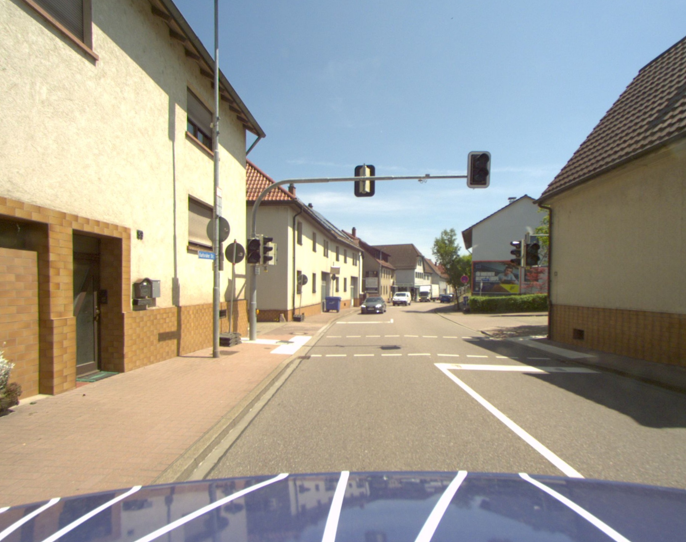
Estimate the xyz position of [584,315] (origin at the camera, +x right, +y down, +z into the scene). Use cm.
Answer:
(683, 126, 964)

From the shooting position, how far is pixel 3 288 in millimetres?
4332

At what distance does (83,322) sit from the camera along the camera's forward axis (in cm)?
594

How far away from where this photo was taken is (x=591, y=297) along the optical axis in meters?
9.37

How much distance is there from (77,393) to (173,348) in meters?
2.23

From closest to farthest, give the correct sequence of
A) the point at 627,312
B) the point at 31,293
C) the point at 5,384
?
1. the point at 5,384
2. the point at 31,293
3. the point at 627,312

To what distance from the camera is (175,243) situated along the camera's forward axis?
25.7 ft

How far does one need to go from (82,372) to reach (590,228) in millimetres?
12227

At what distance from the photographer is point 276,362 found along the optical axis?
26.9 feet

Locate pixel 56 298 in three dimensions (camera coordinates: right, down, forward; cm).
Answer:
(-398, 40, 485)

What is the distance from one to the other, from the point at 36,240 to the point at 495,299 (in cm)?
2515

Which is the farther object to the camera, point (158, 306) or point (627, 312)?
point (627, 312)

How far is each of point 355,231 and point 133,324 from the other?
51754mm

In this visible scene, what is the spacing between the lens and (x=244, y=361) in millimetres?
8063

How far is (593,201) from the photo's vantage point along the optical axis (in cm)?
947

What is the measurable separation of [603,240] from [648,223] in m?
1.34

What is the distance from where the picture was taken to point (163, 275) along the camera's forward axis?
23.9ft

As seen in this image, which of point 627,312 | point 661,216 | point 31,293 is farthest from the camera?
point 627,312

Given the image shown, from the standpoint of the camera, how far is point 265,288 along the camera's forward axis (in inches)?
702

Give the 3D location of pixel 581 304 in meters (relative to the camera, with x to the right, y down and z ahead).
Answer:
(6.78, 0.98, 9.73)

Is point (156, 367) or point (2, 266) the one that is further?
point (156, 367)

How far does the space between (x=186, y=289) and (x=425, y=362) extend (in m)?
5.84

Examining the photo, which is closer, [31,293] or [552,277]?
[31,293]
